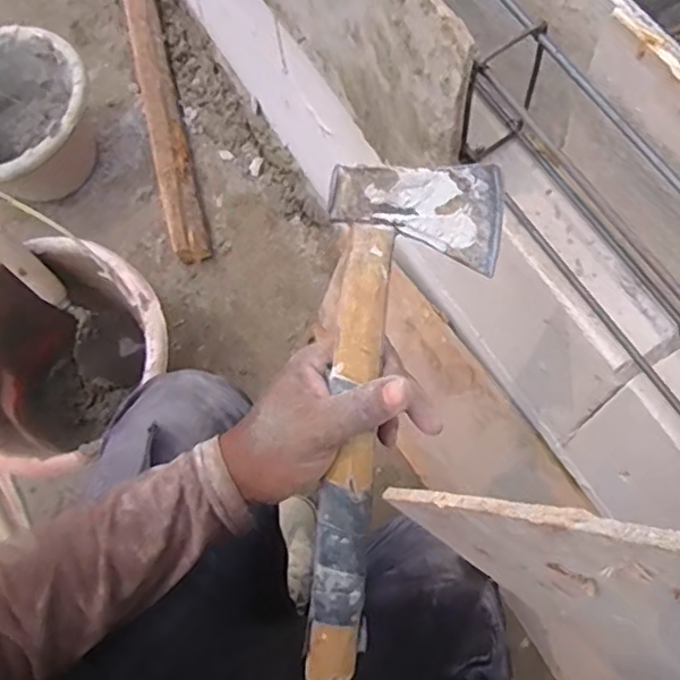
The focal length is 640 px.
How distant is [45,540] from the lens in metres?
0.385

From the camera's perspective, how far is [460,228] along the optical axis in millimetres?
367

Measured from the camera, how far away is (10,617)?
0.370m

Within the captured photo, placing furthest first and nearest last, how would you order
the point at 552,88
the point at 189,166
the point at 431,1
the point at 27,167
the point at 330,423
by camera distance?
1. the point at 189,166
2. the point at 27,167
3. the point at 552,88
4. the point at 431,1
5. the point at 330,423

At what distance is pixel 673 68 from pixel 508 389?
0.378m

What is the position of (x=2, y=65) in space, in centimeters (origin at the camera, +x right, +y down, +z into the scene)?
(-51.8, -42.2, 104.5)

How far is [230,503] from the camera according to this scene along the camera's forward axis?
15.31 inches

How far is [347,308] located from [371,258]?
31 mm

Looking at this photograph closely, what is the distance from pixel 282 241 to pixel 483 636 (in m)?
0.677

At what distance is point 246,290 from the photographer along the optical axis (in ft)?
3.390

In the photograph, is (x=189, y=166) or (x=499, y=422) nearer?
(x=499, y=422)

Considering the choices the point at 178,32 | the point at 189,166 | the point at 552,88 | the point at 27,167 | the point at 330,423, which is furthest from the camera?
the point at 178,32

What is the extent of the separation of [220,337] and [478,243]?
67.5 cm

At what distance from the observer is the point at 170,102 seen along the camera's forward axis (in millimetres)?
1122

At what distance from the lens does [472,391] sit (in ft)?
2.415

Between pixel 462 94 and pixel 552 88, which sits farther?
pixel 552 88

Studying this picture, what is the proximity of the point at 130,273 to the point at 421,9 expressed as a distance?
1.730ft

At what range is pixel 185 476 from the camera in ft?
1.267

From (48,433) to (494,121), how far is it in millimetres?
725

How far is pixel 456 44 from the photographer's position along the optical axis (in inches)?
16.74

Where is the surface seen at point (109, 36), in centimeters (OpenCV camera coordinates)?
(-42.0, -55.3, 123.1)

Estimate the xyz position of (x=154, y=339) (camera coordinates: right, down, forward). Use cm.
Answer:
(-22.5, 0.0, 79.9)
